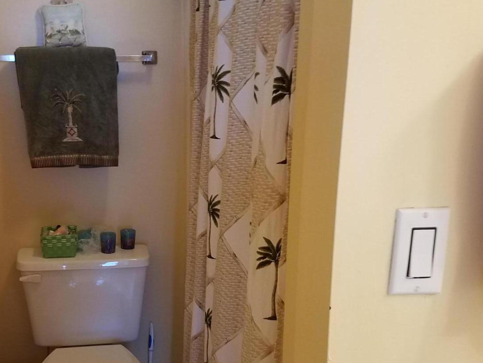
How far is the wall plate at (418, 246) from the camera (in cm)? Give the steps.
Edges: (423, 208), (414, 295)
Actual span: about 11.1 cm
Span in pixels = sqrt((423 - 414)^2 + (295 - 208)^2) = 87 px
Focal length: about 660 px
Depth = focal length * actual span / span in pixels = 660 * 11.1 / 87 = 84.2 cm
